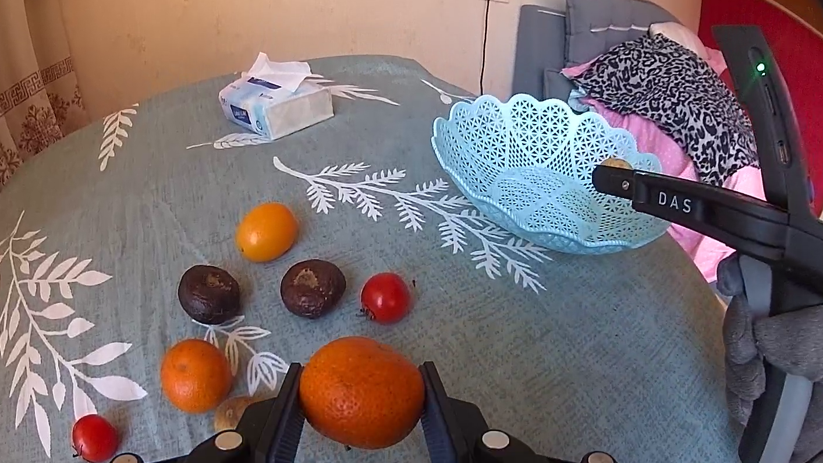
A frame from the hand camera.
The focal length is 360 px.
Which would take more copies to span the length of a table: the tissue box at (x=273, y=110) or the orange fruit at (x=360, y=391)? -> The orange fruit
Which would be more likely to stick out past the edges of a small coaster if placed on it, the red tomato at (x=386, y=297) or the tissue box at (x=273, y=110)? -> The tissue box
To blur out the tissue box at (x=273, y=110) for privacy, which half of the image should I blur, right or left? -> Left
